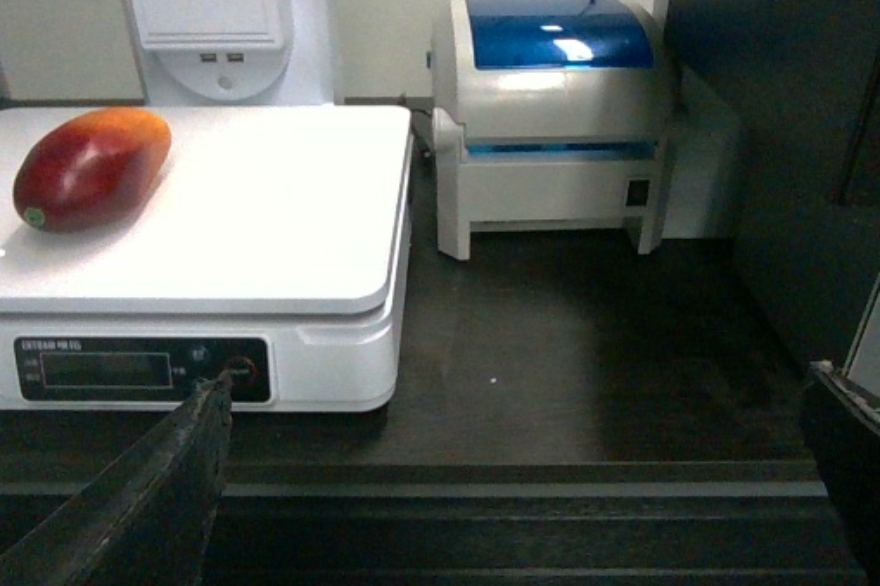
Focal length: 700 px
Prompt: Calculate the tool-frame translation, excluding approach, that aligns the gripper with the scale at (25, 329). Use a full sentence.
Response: The gripper should go 0.222 m to the left and 0.144 m down.

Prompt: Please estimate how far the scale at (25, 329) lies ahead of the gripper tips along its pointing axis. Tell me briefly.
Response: Roughly 0.199 m ahead of the tips.

